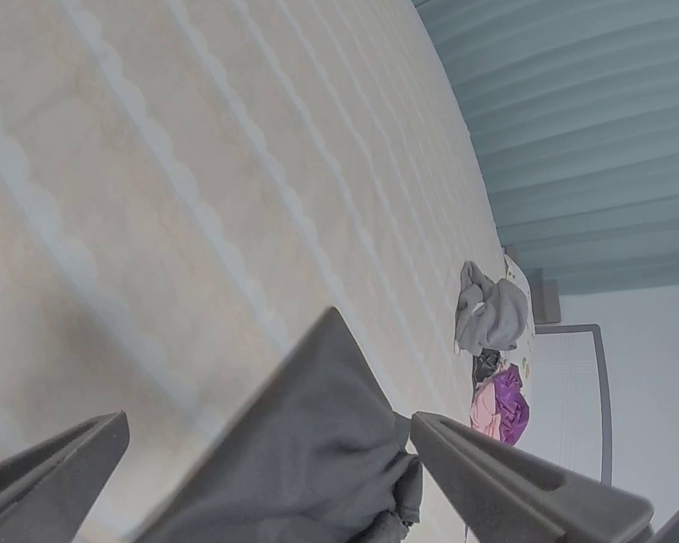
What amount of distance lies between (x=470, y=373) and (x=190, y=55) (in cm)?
75.5

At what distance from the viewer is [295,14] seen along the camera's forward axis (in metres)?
0.280

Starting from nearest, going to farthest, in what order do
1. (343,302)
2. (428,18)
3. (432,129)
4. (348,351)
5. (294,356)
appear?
(294,356), (348,351), (343,302), (432,129), (428,18)

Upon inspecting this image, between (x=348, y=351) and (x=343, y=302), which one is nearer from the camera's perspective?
(x=348, y=351)

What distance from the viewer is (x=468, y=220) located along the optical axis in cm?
79.5

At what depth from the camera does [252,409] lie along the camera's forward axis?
0.180 meters

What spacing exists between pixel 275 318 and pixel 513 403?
0.721m

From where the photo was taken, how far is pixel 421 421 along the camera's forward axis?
0.300 ft

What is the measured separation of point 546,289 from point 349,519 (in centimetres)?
186.9

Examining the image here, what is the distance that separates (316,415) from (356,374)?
58mm

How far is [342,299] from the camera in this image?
0.279 metres

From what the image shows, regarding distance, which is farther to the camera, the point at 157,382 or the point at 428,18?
the point at 428,18

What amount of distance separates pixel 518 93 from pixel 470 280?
1.151m

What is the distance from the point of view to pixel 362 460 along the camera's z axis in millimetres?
250

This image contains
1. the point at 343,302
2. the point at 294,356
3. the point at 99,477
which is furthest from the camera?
the point at 343,302

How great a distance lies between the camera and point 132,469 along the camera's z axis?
0.116 m

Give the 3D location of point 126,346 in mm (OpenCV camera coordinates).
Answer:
(-102, 38, 124)

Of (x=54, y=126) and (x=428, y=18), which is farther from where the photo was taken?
(x=428, y=18)

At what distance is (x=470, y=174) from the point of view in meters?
0.984

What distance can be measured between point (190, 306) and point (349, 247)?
17.4 centimetres

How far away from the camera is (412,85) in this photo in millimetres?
590

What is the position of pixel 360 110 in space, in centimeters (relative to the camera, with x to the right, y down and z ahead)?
(3.1, -19.7, 36.1)

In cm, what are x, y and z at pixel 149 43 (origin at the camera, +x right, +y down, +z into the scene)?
(-11.3, -14.8, 14.3)
